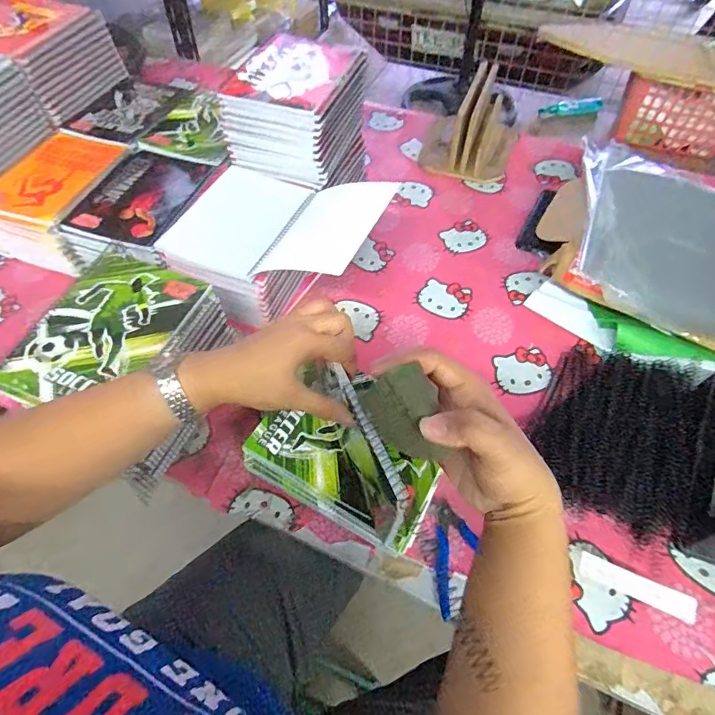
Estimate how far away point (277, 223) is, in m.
0.591
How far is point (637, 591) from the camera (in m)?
0.487
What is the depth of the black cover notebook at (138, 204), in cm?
69.7
